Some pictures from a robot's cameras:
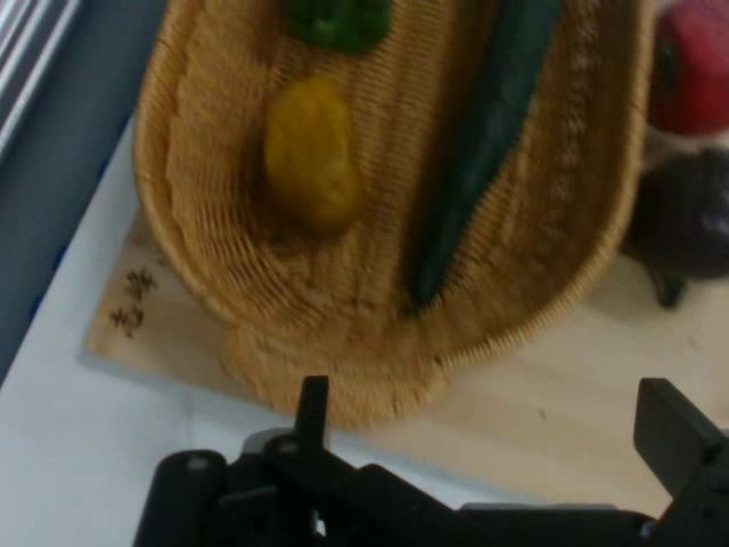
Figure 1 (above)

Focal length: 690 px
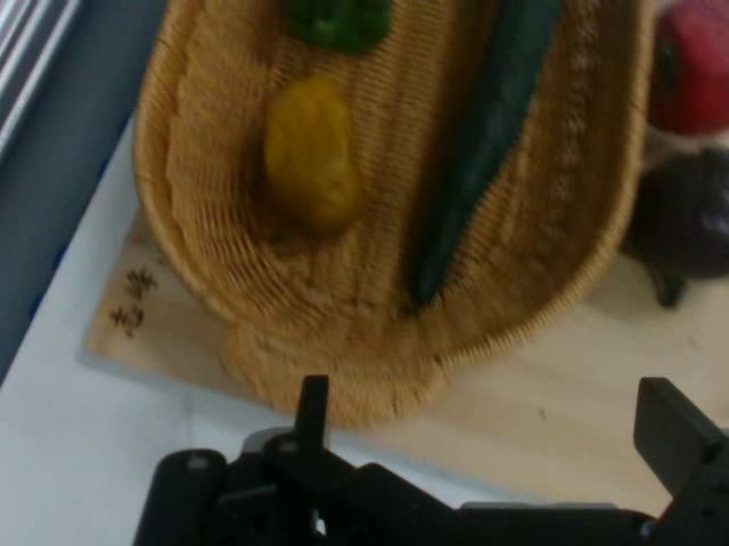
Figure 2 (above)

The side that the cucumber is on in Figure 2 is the right.
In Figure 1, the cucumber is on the right.
